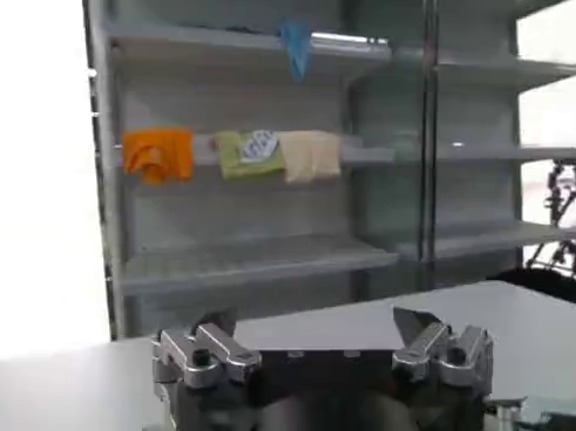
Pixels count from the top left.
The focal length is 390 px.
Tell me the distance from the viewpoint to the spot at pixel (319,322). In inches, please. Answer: 25.0 inches
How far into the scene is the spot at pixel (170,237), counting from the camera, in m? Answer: 1.467 meters
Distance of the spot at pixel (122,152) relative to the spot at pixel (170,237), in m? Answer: 0.479 meters
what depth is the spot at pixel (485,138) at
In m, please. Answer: 1.953 meters
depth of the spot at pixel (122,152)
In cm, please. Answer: 106.1 centimeters
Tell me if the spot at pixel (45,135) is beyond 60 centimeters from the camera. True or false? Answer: True
